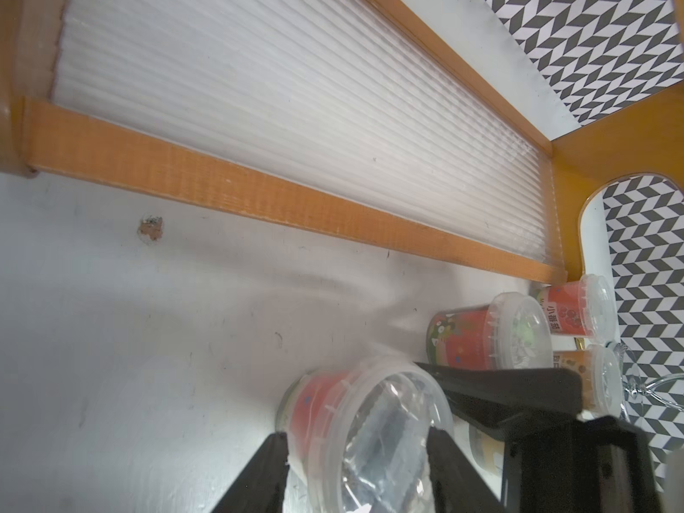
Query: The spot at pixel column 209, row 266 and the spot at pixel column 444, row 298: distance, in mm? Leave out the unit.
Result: 191
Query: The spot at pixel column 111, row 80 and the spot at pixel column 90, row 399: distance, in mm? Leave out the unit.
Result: 123
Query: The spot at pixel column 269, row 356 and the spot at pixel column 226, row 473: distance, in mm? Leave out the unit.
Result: 52
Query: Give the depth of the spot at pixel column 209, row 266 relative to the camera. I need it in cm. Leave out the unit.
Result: 14.1
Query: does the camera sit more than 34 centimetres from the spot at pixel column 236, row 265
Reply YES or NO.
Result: NO
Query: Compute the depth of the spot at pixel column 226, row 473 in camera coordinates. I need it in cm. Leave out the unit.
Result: 12.8
